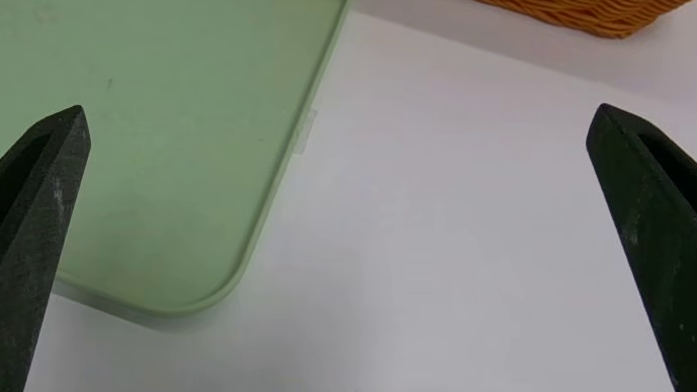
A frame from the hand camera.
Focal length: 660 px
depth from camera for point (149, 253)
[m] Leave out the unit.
0.299

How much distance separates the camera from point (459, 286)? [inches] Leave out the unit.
12.6

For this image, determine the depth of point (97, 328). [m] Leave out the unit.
0.280

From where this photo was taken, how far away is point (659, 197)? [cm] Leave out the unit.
10.3

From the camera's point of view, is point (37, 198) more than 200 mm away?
No

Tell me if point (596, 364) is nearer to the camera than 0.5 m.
Yes

